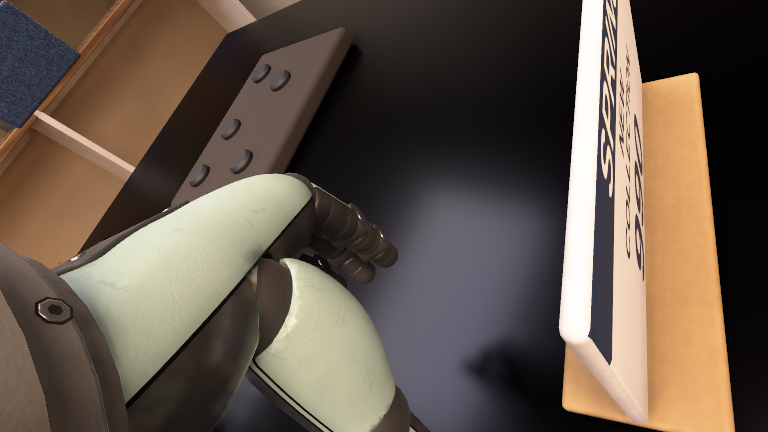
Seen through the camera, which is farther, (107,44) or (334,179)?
(107,44)

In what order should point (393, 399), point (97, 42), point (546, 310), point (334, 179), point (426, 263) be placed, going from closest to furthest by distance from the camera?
1. point (393, 399)
2. point (546, 310)
3. point (426, 263)
4. point (334, 179)
5. point (97, 42)

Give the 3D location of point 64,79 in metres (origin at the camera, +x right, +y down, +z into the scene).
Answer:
(-1.372, -0.586, 1.751)

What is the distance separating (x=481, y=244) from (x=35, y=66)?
2131mm

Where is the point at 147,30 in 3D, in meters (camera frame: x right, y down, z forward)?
(-1.335, -1.047, 2.303)

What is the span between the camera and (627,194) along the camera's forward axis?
6.75 inches

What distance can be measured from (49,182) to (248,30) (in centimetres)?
175.8

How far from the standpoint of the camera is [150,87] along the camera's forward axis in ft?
7.64

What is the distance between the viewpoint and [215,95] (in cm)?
80.1

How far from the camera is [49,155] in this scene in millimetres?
2000

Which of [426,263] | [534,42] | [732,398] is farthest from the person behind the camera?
[534,42]

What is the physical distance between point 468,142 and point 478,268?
0.401 feet

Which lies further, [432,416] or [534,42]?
[534,42]

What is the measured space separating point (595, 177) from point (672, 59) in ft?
0.80

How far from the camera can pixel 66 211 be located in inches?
81.21

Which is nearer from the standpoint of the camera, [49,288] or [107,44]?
[49,288]

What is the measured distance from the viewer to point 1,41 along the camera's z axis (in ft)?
5.22

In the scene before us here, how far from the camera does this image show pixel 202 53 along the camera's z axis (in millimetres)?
2547

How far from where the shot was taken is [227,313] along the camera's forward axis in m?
0.07

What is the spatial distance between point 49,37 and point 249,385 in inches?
81.08

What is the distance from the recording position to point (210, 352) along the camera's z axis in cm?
6.6

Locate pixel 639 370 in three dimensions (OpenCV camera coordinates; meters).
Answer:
(0.107, 0.065, 0.171)

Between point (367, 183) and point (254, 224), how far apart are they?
12.35 inches
